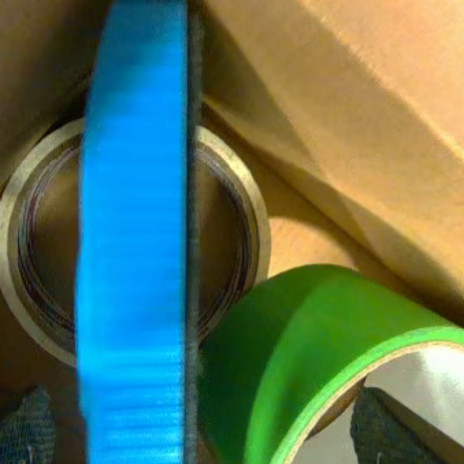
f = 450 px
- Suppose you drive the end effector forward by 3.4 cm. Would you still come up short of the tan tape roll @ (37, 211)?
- Yes
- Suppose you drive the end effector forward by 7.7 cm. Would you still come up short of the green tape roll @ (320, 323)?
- No
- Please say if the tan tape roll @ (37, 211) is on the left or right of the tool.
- Looks like left.
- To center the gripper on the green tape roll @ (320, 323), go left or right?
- Right, I think.
